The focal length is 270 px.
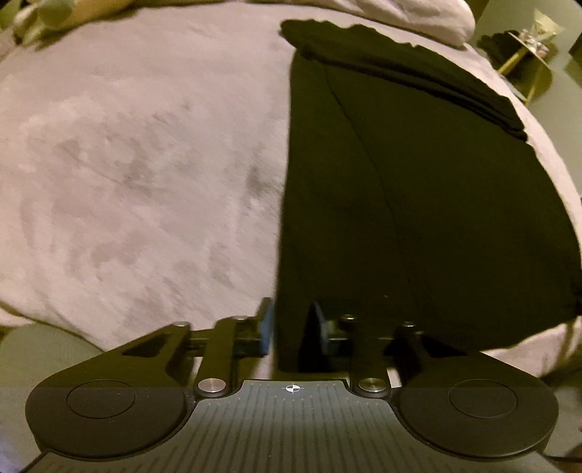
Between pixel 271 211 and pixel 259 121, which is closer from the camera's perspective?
pixel 271 211

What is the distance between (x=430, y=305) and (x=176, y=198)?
199 mm

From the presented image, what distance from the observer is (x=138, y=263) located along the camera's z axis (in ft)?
0.52

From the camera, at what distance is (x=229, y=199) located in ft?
0.61

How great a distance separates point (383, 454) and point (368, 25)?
27.42 inches

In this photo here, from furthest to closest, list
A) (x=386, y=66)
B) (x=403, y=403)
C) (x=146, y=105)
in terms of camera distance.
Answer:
(x=386, y=66)
(x=146, y=105)
(x=403, y=403)

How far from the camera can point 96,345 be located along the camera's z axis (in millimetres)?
135

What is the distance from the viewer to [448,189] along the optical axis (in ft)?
0.72

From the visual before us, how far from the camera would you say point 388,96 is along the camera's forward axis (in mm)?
269

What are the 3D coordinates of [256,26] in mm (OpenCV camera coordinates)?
(-57, -355, 346)

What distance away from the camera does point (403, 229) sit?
0.19 m

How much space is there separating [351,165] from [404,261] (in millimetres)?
83

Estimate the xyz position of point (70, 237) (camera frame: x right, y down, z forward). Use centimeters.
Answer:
(-16.2, -0.2, 15.2)

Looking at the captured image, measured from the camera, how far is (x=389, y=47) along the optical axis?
0.36 metres

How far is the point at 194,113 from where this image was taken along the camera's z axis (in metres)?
0.21

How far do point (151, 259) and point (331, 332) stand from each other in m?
0.12

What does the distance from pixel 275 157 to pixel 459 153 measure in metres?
0.21

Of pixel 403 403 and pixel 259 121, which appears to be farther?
pixel 259 121

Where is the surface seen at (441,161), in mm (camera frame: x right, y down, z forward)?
(151, -79, 234)

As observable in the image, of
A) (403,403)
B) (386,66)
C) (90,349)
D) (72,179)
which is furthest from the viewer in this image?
(386,66)

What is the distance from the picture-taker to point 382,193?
198mm

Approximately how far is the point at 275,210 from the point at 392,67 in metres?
0.29

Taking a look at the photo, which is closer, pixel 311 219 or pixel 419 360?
pixel 419 360
